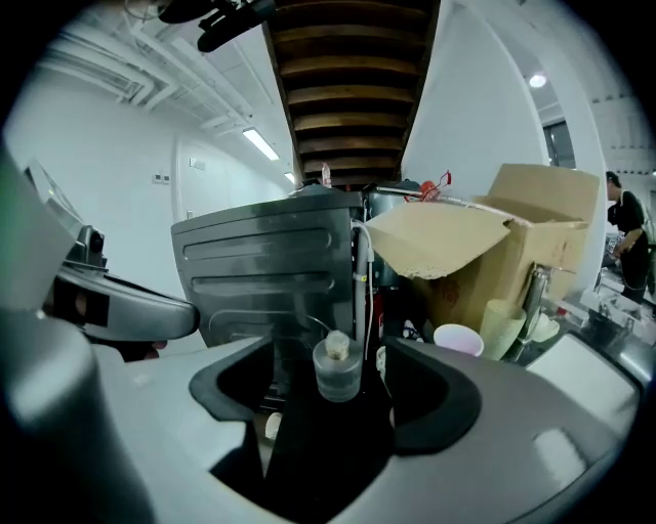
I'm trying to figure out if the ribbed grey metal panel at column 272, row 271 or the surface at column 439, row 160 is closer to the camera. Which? The ribbed grey metal panel at column 272, row 271.
